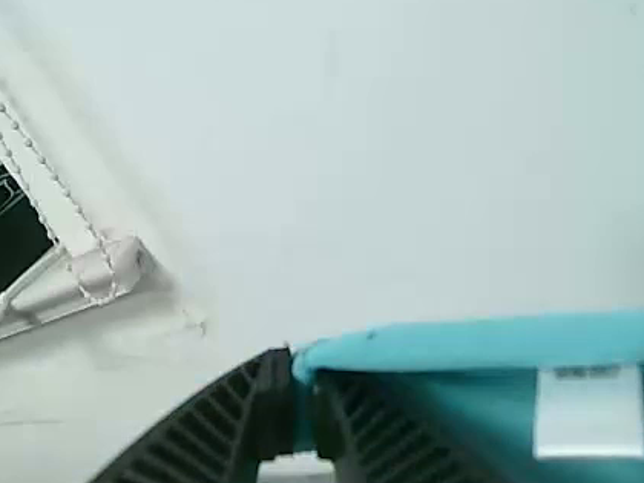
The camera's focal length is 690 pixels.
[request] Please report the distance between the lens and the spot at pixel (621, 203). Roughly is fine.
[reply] Roughly 45 cm
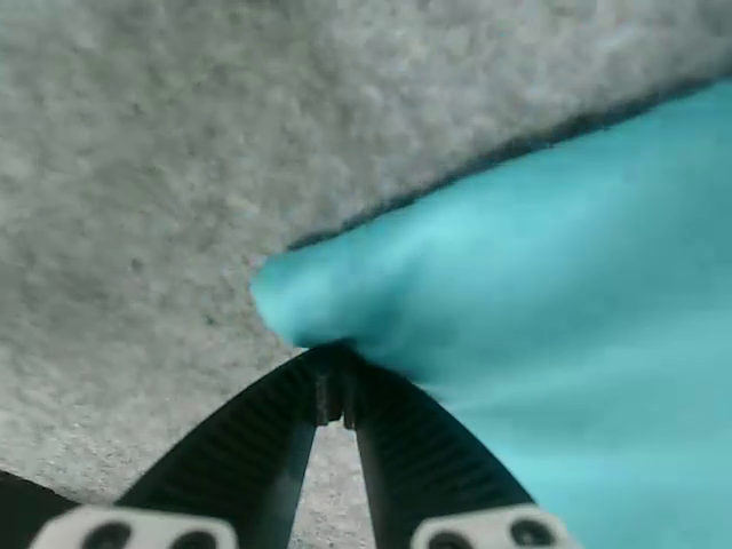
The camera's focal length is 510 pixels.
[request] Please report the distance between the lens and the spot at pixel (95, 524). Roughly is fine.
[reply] Roughly 7 cm
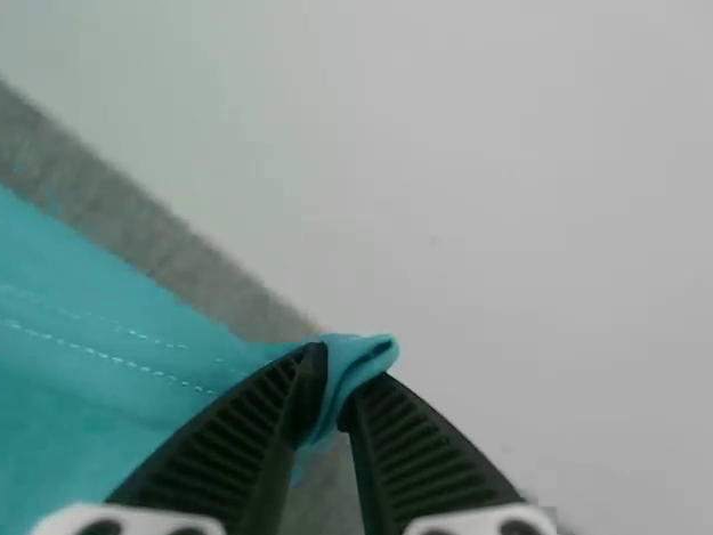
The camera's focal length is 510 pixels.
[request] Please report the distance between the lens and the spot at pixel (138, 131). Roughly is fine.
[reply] Roughly 33 cm
